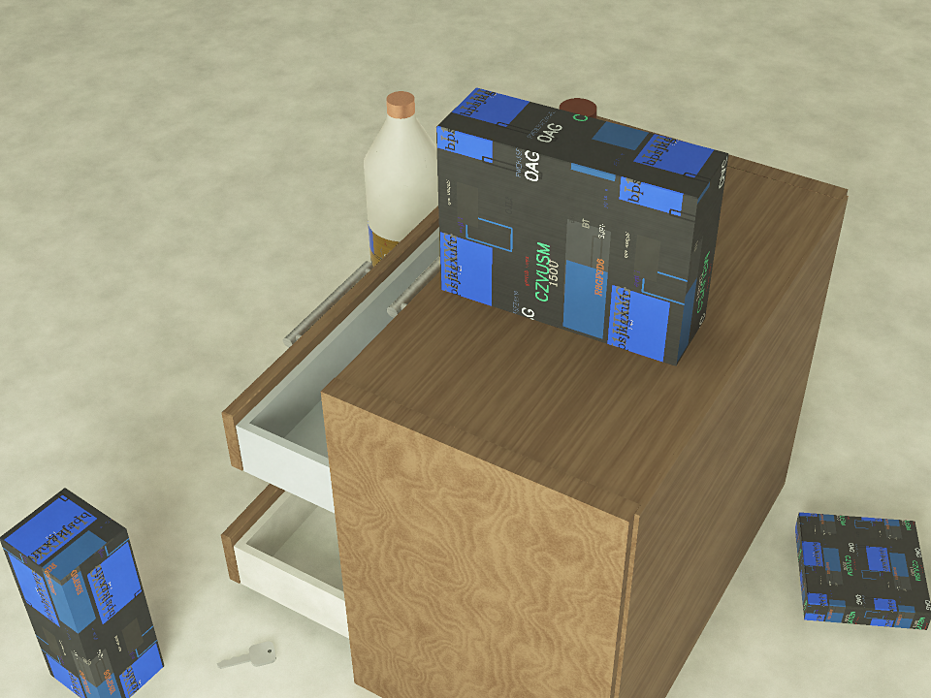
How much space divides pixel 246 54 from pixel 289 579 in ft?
3.692

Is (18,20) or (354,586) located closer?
(354,586)

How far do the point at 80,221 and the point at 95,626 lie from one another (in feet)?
2.582

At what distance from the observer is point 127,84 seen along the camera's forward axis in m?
2.024

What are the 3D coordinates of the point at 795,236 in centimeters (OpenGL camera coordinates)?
(27.7, 9.5, -109.9)

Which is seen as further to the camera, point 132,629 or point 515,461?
point 132,629

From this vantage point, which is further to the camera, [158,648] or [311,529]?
[311,529]

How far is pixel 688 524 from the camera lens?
1.018 metres

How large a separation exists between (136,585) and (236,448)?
14.9 centimetres

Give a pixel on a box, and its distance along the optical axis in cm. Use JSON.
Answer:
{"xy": [83, 597], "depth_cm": 108.3}

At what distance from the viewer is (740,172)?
3.841 ft

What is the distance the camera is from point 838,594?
1.244 metres

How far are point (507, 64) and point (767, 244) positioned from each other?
1.049m

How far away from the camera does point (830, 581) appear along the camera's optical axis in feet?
4.121

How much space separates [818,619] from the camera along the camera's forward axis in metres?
1.251

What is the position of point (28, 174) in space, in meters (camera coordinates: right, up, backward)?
(-0.614, 0.246, -1.842)

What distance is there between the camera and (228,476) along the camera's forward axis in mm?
1403

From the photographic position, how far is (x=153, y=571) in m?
1.307
